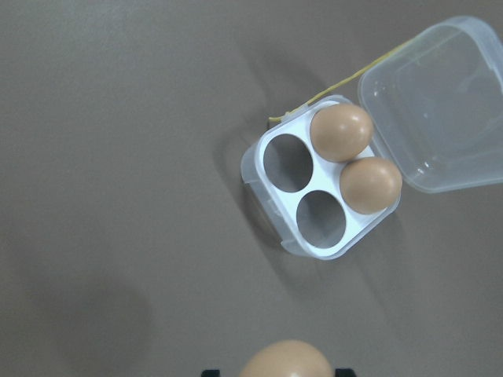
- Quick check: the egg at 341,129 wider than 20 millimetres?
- Yes.
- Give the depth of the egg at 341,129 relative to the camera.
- It's about 25.2 centimetres away.
